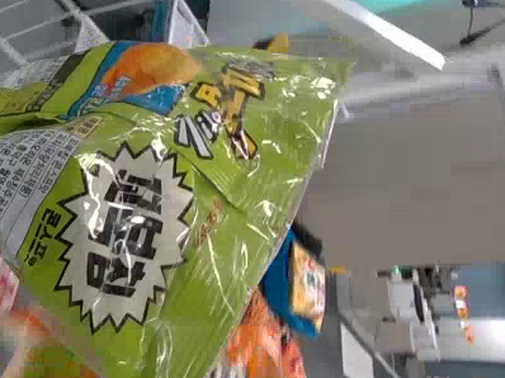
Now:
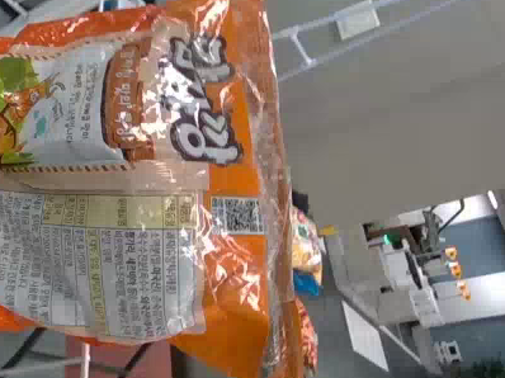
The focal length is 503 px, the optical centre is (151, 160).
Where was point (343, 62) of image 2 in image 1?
[381, 119]
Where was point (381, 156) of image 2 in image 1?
[402, 214]
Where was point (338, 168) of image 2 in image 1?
[358, 216]
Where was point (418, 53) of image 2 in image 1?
[456, 125]
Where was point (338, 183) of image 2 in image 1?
[355, 230]
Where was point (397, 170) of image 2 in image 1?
[416, 228]
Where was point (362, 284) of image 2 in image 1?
[364, 310]
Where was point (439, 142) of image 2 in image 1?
[462, 211]
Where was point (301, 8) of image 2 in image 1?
[350, 53]
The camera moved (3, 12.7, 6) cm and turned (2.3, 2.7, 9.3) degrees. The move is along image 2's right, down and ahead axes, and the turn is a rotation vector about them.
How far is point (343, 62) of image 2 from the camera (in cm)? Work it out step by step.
Same point in image 1: (381, 119)
Lens distortion: small
Without the rotation = (381, 119) rotated by (-2.3, -2.7, -9.3) degrees = (344, 106)
Shift in y = 106 − 62 = 44 px
Pixels from centre = 106 − 160 = -54 px
Depth = (focal length × move down − pixels from centre × move ahead) / shift = (503 × 12.7 − (-54) × 6) / 44 = (6388.1 − (-324)) / 44 = 6712.1 / 44 = 152.5 cm
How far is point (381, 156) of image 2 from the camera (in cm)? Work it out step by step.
Same point in image 1: (402, 214)
Lens distortion: small
Without the rotation = (402, 214) rotated by (-2.3, -2.7, -9.3) degrees = (381, 194)
Shift in y = 194 − 156 = 38 px
Pixels from centre = 194 − 160 = 34 px
Depth = (focal length × move down − pixels from centre × move ahead) / shift = (503 × 12.7 − 34 × 6) / 38 = (6388.1 − 204) / 38 = 6184.1 / 38 = 162.7 cm
